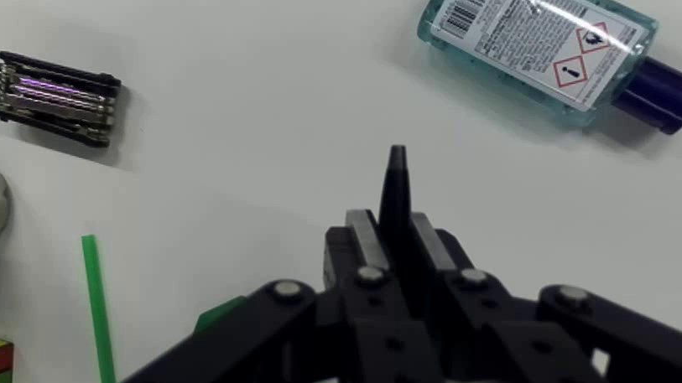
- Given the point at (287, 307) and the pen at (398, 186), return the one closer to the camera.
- Going with the point at (287, 307).
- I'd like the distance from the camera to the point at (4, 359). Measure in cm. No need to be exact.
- It's 37 cm away.
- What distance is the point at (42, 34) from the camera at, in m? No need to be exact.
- The depth is 0.36 m.
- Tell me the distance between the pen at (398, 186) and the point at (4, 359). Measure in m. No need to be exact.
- ~0.34 m
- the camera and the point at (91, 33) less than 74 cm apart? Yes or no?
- Yes
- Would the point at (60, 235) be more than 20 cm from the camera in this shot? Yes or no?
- Yes
